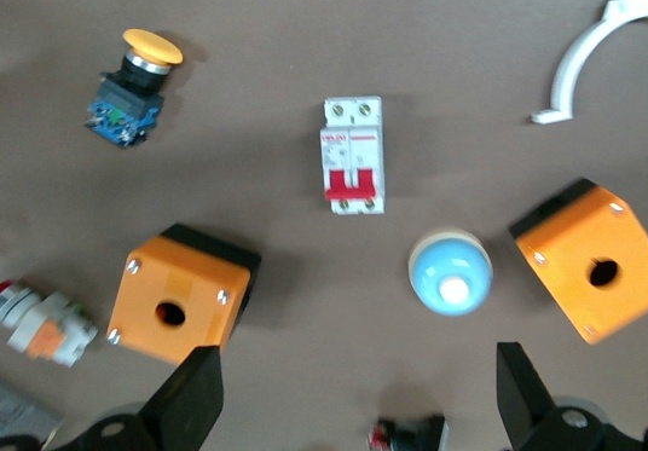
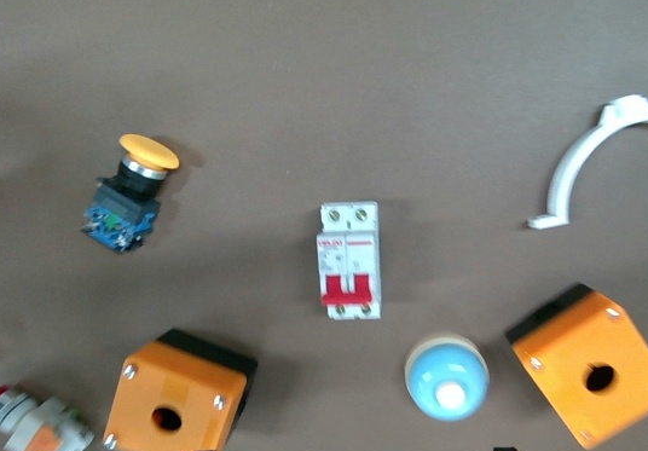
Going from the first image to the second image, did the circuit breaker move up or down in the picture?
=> down
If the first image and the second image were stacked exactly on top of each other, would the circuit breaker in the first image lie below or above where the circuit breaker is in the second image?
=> above
